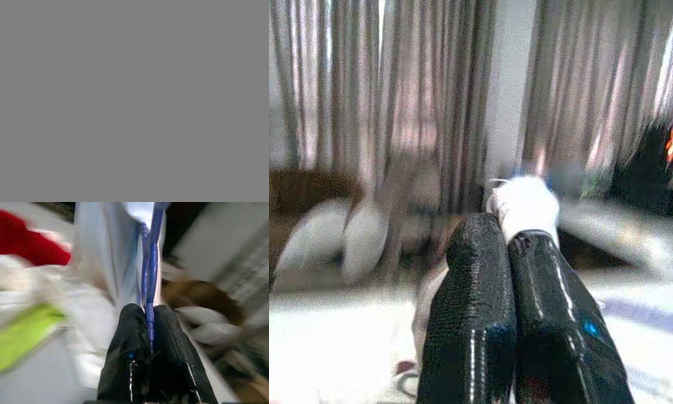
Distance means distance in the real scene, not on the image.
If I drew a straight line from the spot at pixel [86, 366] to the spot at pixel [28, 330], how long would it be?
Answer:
0.097 m.
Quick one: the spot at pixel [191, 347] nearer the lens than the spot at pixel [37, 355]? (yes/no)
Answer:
Yes.
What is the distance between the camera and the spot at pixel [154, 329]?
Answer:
0.073 m.
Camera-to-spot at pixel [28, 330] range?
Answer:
0.239 m.
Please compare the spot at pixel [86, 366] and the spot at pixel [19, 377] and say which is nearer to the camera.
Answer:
The spot at pixel [19, 377].
